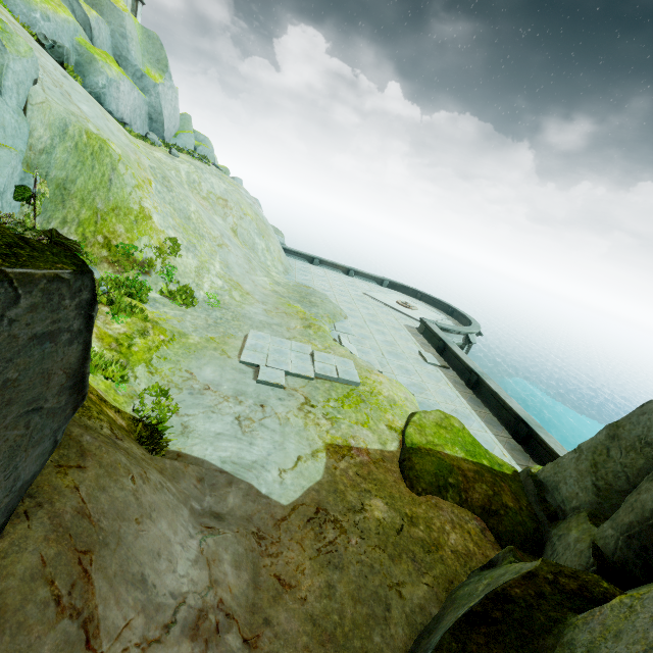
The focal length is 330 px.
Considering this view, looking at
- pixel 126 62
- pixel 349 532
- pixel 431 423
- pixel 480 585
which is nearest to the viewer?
pixel 480 585

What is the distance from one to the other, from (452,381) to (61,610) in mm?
15800

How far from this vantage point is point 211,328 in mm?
11453

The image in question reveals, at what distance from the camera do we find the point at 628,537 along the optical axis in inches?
212

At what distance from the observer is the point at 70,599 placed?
2492mm

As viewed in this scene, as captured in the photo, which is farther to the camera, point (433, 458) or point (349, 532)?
point (433, 458)

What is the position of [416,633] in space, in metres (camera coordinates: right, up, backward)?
(1.32, -4.49, -4.78)

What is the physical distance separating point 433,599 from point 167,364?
25.2ft

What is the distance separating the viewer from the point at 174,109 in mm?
25266

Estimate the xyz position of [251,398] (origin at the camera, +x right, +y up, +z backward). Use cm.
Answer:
(-199, -191, -865)

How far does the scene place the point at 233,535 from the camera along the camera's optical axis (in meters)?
4.81

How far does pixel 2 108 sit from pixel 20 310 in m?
13.5

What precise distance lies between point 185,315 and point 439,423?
922cm

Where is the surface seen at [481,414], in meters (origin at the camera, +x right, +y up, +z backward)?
(6.42, -3.67, -13.56)

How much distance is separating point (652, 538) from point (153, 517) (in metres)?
7.22

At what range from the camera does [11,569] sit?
226 centimetres

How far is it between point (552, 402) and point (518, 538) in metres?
56.5

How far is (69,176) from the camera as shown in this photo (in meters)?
11.2

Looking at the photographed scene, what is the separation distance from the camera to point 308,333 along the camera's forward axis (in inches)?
554

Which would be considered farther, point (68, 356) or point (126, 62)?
point (126, 62)

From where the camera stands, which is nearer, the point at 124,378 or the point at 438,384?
the point at 124,378

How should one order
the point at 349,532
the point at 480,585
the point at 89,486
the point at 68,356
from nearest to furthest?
the point at 68,356, the point at 89,486, the point at 480,585, the point at 349,532

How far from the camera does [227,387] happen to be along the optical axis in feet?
28.8
